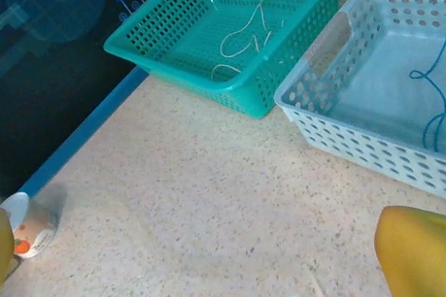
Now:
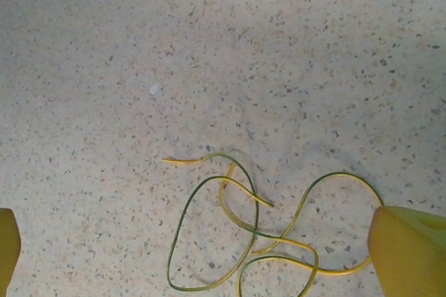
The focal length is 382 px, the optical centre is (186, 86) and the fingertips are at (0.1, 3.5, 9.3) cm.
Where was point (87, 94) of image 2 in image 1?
[225, 278]
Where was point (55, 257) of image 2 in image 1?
out of view
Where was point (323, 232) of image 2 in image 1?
out of view
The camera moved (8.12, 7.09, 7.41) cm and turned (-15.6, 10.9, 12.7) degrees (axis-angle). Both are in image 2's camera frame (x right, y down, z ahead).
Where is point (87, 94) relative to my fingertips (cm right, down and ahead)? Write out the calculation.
In image 1: (225, 278)
Lens distortion: small
Corrected for the turn = (225, 278) rotated by (15.6, -10.9, -12.7) degrees = (179, 156)
Parallax in x = 179 − 87 = 92 px
Pixels from centre = 179 − 186 = -7 px
Depth = (focal length × move right − pixels from centre × move ahead) / parallax = (382 × 8.12 − (-7) × 7.41) / 92 = (3101.84 − (-51.87)) / 92 = 3153.71 / 92 = 34.3 cm
Right of the camera = (x − centre x) × depth / focal length = (87 − 186) × 34.3 / 382 = -8.9 cm
Down from the camera = (y − centre y) × depth / focal length = (94 − 86) × 34.3 / 382 = 0.7 cm
From the fingertips = (right, down, depth) − fingertips = (-8.9, 0.7, 34.3) − (0.1, 3.5, 9.3) = (-9.0, -2.8, 25.0) cm
If I closed now, would that point be between the fingertips? no
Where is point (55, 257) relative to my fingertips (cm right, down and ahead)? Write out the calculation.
In image 1: out of view, so can't triangulate
Estimated depth ≈ 29.2 cm
Right of the camera ≈ -10.1 cm
Down from the camera ≈ 13.3 cm
From the fingertips = (right, down, depth) − fingertips = (-10.1, 13.3, 29.2) − (0.1, 3.5, 9.3) = (-10.2, 9.8, 19.9) cm
If I closed now, would that point be between the fingertips? no
